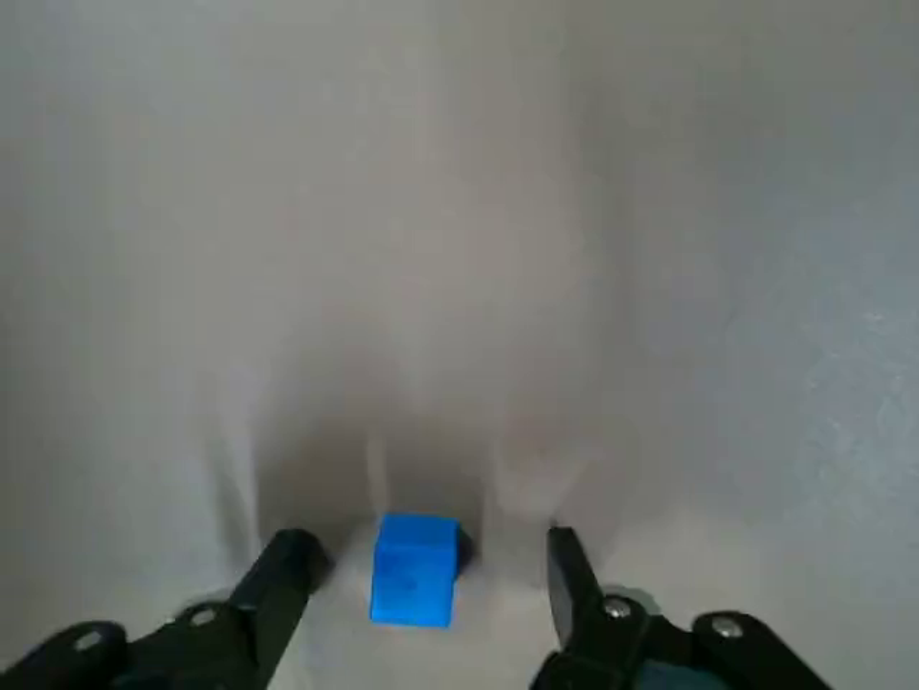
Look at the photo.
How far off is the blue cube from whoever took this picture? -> It's roughly 5.1 inches from the lens.
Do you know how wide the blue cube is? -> About 0.8 inches across.
